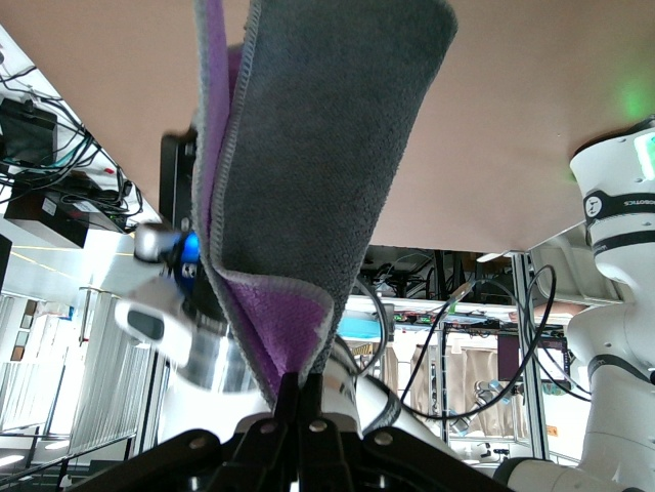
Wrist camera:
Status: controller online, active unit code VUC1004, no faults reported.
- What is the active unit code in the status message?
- VUC1004
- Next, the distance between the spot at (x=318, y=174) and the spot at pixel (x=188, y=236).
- around 6.7 in
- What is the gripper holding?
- A grey and purple towel
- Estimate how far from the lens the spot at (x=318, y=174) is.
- around 6.3 in
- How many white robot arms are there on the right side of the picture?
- One
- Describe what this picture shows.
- A wrist camera view of a dark gripper with a grey and purple cloth in front of it, with white robot arms, cables and workshop equipment in the background.
